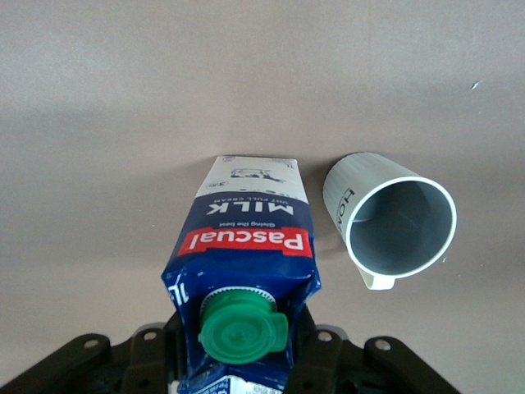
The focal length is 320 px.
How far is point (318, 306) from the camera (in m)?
0.370
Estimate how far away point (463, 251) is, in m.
0.350
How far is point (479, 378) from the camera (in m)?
0.423
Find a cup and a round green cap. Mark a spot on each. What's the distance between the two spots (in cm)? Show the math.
Cup: pixel (394, 217), depth ≈ 31.0 cm
Round green cap: pixel (241, 327), depth ≈ 12.1 cm
Offset across the image ≈ 14.0 cm
Depth offset = 31.0 - 12.1 = 18.9 cm
Distance = √(offset across the image² + depth offset²) = √(14.0² + 18.9²) = 23.5 cm
